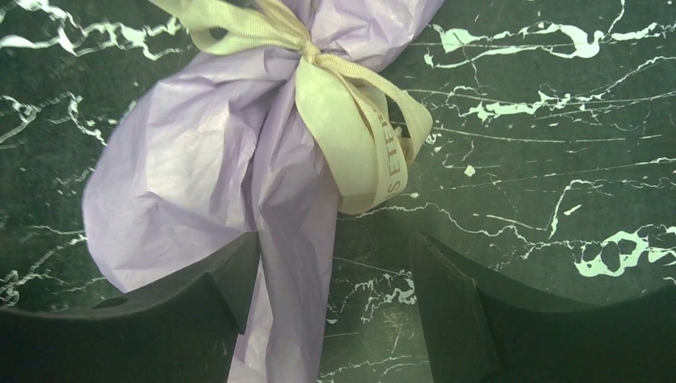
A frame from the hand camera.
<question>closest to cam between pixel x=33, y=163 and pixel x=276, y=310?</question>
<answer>pixel x=276, y=310</answer>
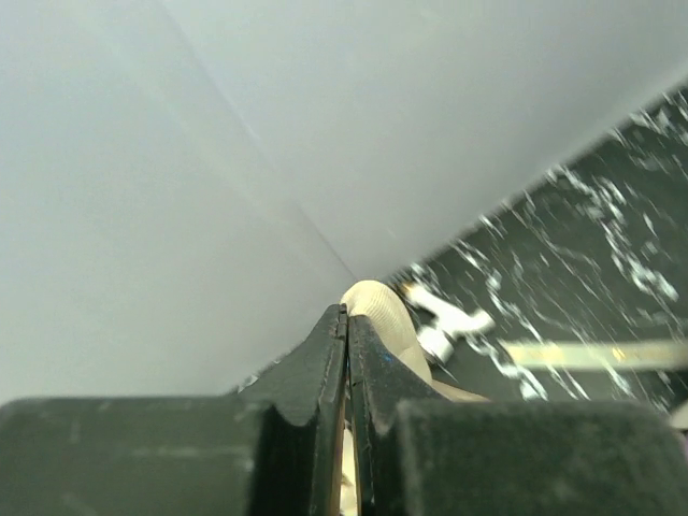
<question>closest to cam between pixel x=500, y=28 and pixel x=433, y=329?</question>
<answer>pixel x=500, y=28</answer>
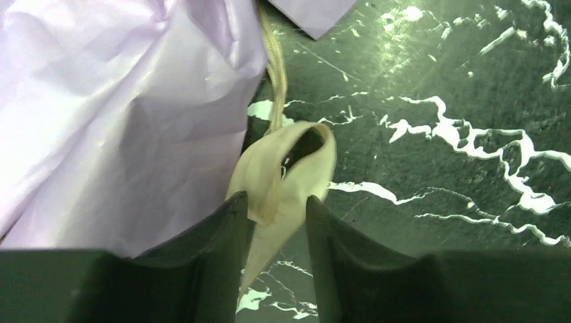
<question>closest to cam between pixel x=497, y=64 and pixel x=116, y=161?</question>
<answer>pixel x=116, y=161</answer>
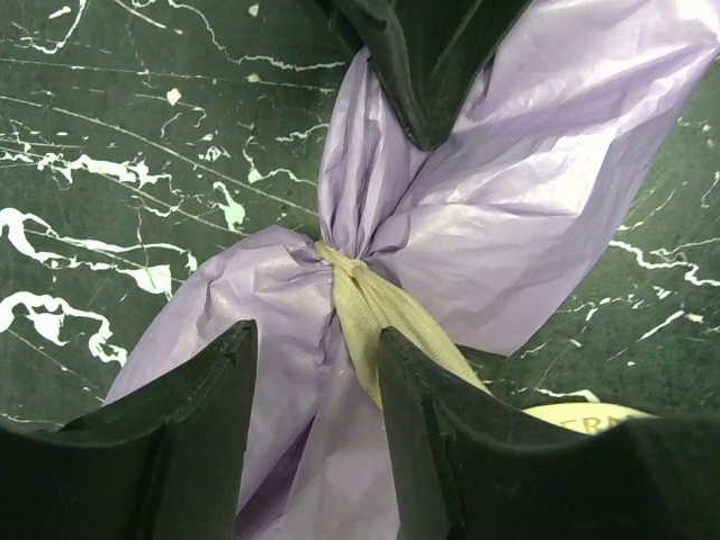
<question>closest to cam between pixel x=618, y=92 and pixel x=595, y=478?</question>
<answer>pixel x=595, y=478</answer>
